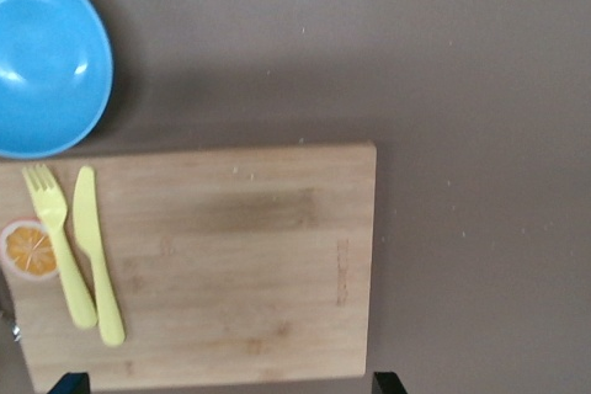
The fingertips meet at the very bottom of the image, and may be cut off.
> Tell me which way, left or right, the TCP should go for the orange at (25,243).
Left
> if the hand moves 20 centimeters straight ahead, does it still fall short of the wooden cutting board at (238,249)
Yes
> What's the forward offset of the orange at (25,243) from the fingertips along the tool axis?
0.241 meters
